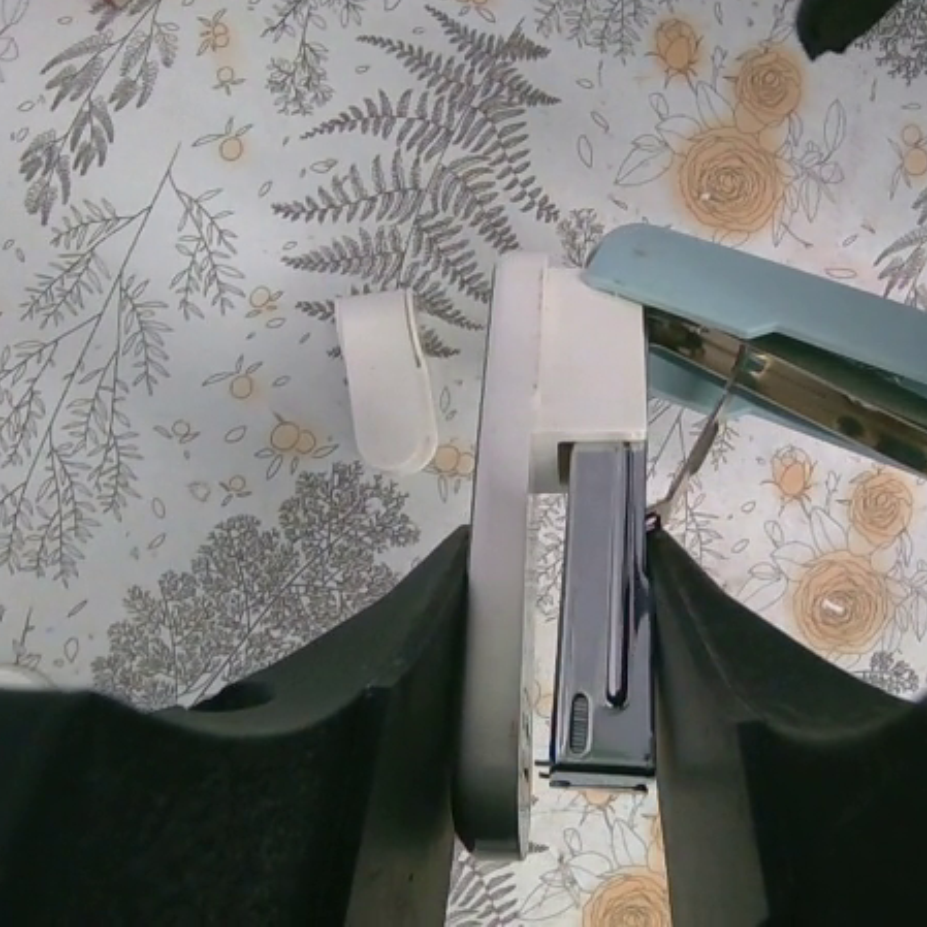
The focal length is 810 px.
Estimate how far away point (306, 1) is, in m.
0.299
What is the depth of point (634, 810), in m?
0.310
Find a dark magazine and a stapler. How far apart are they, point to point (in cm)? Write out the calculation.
Dark magazine: pixel (599, 597), depth ≈ 11.9 cm
Stapler: pixel (574, 413), depth ≈ 13.5 cm
Gap in the image plane ≈ 2.8 cm
Depth gap = 13.5 - 11.9 = 1.6 cm
Straight-line distance = √(gap in the image plane² + depth gap²) = √(2.8² + 1.6²) = 3.2 cm
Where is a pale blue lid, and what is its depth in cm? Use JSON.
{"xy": [884, 360], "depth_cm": 13.7}
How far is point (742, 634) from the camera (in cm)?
9.4
